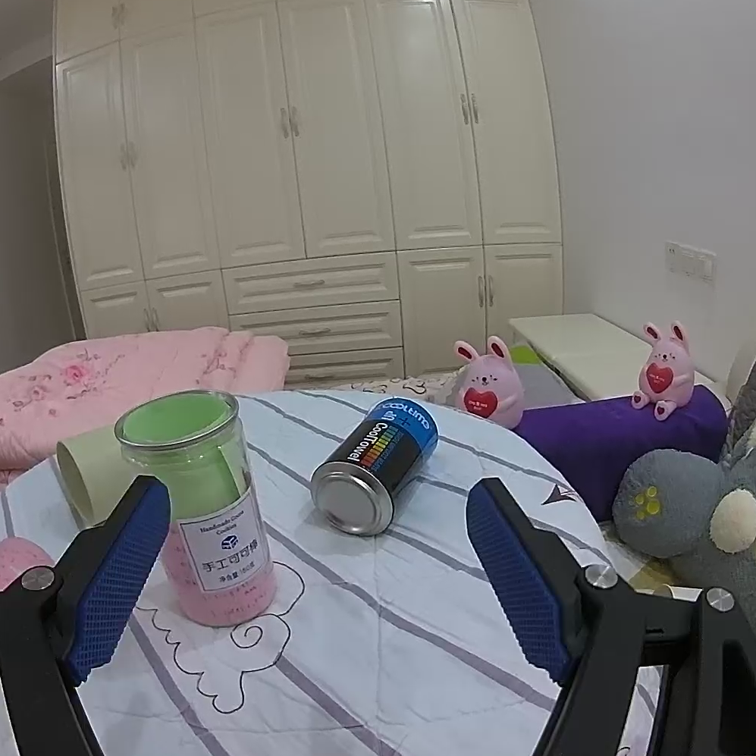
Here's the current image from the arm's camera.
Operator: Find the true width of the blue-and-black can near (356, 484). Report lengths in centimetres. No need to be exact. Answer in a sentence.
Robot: For the blue-and-black can near (356, 484), the width is 5 centimetres.
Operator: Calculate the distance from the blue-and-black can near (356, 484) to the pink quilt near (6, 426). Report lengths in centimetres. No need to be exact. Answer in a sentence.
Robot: The distance from the blue-and-black can near (356, 484) to the pink quilt near (6, 426) is 98 centimetres.
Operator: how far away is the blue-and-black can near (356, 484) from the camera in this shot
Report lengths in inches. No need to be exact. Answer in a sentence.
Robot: From the viewpoint of this photo, the blue-and-black can near (356, 484) is 12 inches away.
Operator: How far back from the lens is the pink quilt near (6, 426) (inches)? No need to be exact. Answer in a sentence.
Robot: The pink quilt near (6, 426) is at a depth of 37 inches.
